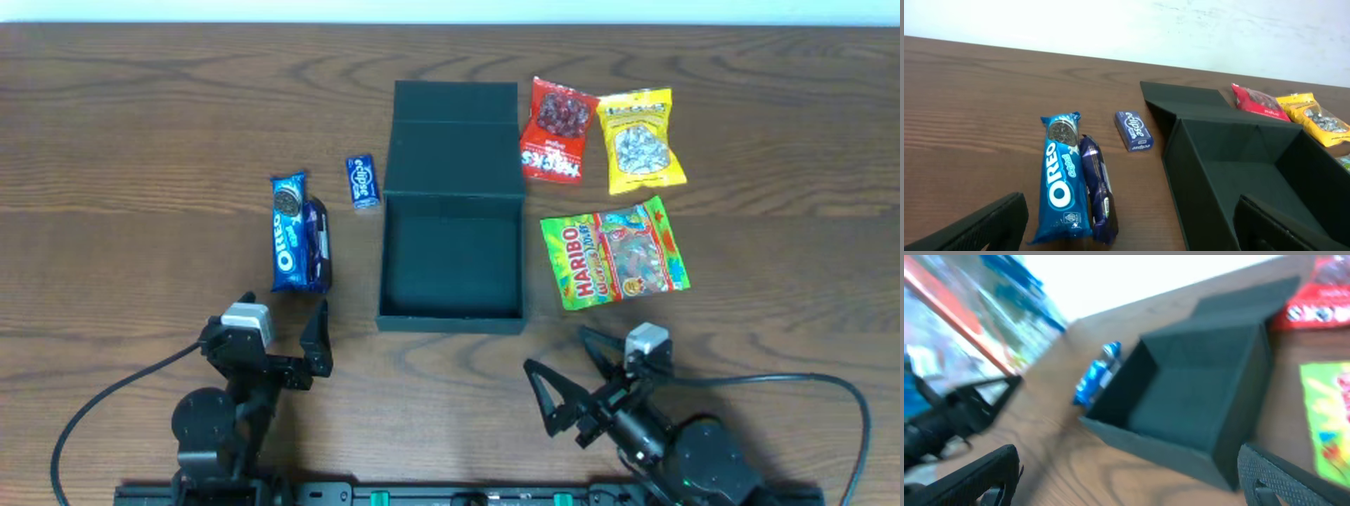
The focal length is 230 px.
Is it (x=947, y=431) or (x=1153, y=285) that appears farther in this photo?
(x=1153, y=285)

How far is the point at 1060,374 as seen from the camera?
0.70m

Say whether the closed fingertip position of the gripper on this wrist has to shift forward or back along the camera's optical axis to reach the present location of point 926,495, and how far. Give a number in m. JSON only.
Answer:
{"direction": "back", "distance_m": 0.035}

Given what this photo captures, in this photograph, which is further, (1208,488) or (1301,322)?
(1301,322)

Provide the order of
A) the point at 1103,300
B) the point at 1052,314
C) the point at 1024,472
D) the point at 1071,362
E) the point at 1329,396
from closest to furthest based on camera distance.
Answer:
1. the point at 1329,396
2. the point at 1024,472
3. the point at 1071,362
4. the point at 1103,300
5. the point at 1052,314

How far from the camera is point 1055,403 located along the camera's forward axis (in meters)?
0.58

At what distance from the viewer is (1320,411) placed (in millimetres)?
227

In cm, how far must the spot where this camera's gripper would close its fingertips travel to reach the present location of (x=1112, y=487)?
24.6

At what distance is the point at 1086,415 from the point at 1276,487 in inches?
10.99

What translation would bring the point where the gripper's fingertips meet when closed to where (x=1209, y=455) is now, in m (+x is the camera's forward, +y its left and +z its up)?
(0.095, -0.071, -0.029)

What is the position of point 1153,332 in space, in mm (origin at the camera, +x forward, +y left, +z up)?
(388, -50, 81)

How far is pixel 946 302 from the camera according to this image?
2.604 ft

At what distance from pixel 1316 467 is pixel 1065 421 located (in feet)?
1.39

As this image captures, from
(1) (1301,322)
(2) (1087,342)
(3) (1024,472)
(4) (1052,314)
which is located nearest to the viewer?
(1) (1301,322)

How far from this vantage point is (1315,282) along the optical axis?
33.0 cm

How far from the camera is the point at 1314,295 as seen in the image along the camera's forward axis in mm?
319

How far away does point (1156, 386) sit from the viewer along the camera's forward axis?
1.355ft

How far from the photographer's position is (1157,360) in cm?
42.3

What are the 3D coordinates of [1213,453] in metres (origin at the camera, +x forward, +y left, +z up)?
(0.191, -0.075, -0.063)

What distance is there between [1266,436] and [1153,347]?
22.1 cm

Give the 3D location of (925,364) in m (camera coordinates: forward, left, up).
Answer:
(0.282, 0.251, 0.019)

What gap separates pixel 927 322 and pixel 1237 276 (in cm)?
97.3

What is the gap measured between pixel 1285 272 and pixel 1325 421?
36.8cm

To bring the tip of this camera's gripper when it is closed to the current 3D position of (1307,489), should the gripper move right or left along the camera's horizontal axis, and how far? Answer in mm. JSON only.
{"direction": "right", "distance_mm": 49}

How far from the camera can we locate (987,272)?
0.86 m

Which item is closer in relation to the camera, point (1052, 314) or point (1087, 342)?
point (1087, 342)

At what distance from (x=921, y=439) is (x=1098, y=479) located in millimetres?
232
